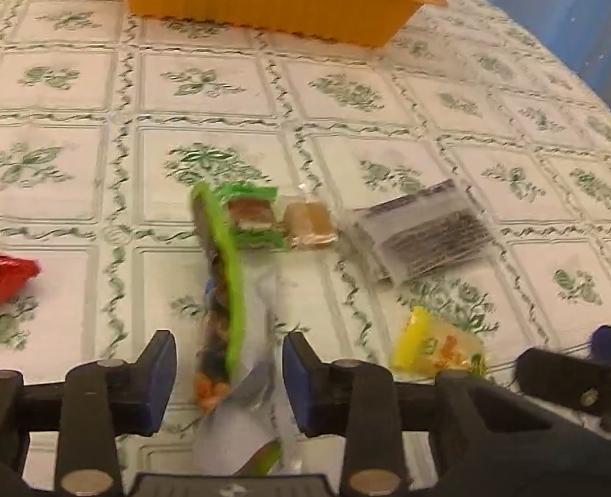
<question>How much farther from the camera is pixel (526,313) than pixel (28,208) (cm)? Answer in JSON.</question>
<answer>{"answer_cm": 4.0}</answer>
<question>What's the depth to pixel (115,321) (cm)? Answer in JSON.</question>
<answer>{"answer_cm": 18.2}</answer>
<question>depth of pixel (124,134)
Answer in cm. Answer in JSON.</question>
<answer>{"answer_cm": 25.3}</answer>
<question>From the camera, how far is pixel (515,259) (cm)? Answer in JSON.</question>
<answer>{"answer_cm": 26.9}</answer>
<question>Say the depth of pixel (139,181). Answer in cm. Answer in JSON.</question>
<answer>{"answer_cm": 23.3}</answer>
